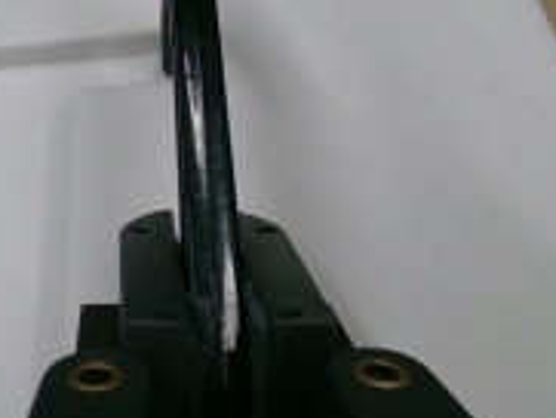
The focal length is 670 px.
greater camera distance (pixel (397,318), the white lid at (446,158)) ... the white lid at (446,158)
pixel (508,327) camera depth ... 12.8 centimeters
farther target (pixel (281,401), pixel (388,272)) ... pixel (388,272)
pixel (471,241) depth value ... 14.4 centimeters
range to pixel (477,394) ... 11.7 centimeters
pixel (545,336) z distance from camera ... 12.6 centimeters
